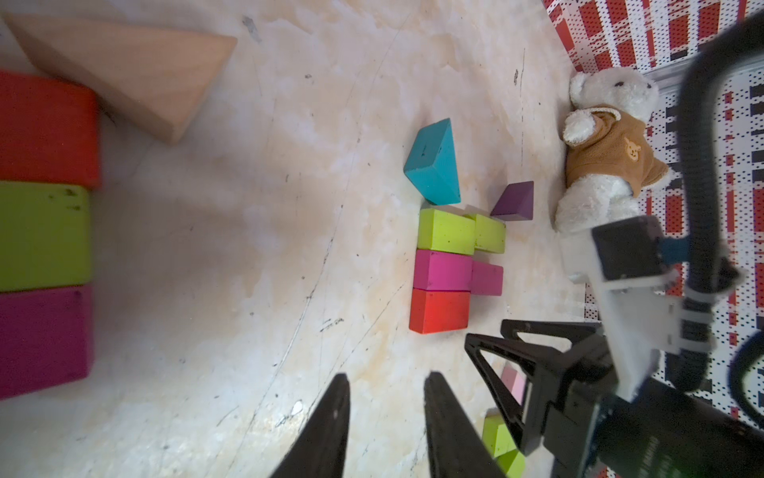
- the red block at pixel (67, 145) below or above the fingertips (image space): above
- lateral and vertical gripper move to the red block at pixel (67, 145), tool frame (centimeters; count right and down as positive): (-9.8, -7.4)
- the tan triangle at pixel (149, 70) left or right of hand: left
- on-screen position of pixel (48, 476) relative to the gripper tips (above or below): below
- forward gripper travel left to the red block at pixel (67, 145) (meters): 0.023
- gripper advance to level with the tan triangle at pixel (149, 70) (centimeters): 3.5
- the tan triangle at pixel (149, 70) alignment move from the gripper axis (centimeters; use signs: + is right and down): (-7.5, -9.3)
